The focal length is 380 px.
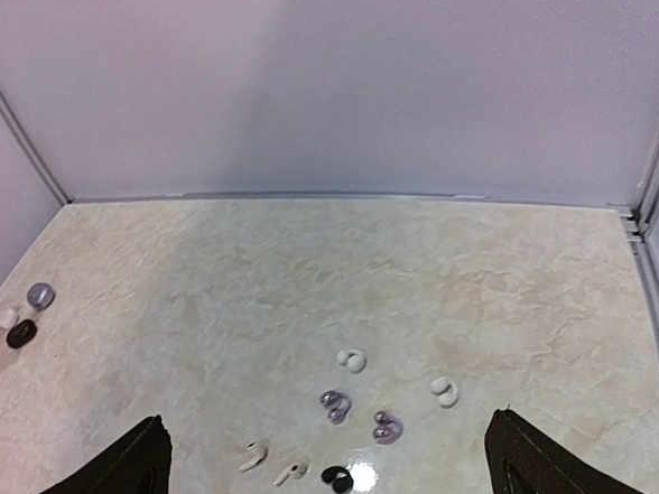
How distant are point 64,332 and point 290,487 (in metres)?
0.426

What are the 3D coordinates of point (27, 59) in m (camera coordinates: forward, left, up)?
(0.513, 0.580, 0.360)

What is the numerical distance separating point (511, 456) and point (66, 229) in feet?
2.861

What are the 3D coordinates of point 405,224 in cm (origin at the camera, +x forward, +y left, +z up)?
(48.2, -9.7, 2.9)

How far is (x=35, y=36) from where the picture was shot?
1.540ft

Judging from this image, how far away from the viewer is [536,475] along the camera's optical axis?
0.219 ft

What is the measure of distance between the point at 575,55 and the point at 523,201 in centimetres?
20.7

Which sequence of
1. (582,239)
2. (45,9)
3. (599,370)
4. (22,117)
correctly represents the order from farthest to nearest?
(22,117) > (45,9) > (582,239) > (599,370)

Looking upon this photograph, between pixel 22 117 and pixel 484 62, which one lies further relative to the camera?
pixel 22 117

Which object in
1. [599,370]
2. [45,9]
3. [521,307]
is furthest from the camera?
[45,9]

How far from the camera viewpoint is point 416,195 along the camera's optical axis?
0.520m

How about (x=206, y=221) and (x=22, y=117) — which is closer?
(x=206, y=221)

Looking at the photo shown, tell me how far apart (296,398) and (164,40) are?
486mm

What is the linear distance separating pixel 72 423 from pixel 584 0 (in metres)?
0.758

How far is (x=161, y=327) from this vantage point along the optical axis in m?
0.449

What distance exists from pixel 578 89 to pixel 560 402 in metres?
0.337

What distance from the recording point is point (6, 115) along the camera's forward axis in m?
0.618

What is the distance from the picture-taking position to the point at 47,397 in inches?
15.69

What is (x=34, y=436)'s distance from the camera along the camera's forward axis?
356mm

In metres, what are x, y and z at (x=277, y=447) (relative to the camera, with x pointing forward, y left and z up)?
(0.319, 0.048, -0.186)

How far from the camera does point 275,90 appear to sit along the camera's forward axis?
46.9cm

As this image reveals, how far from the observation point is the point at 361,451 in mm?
301
